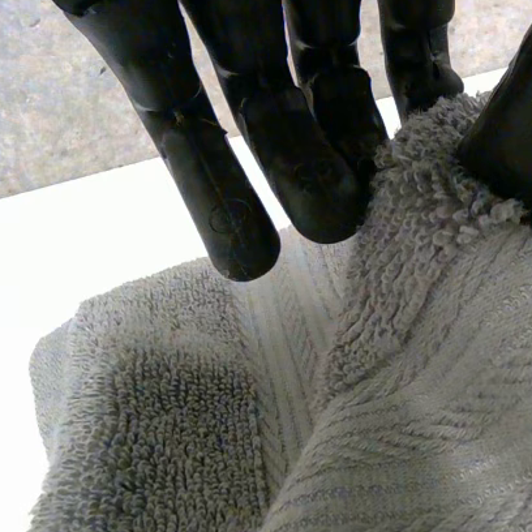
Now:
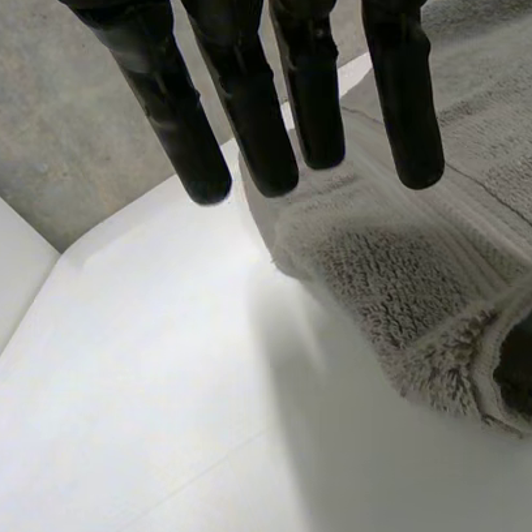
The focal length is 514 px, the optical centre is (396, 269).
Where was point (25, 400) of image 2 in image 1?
out of view
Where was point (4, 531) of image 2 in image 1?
out of view
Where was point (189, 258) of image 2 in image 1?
out of view
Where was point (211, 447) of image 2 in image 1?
out of view
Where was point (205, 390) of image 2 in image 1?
out of view
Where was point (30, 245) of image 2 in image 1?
out of view
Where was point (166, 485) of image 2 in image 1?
out of view
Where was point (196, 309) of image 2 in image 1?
out of view
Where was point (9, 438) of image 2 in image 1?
out of view
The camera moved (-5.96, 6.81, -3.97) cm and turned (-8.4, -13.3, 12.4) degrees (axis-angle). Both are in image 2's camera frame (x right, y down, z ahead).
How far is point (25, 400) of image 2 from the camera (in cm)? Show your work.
Same point in image 1: out of view, so can't triangulate
Estimated depth: about 31.9 cm
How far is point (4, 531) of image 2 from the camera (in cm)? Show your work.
Same point in image 1: out of view, so can't triangulate
Estimated depth: about 22.5 cm
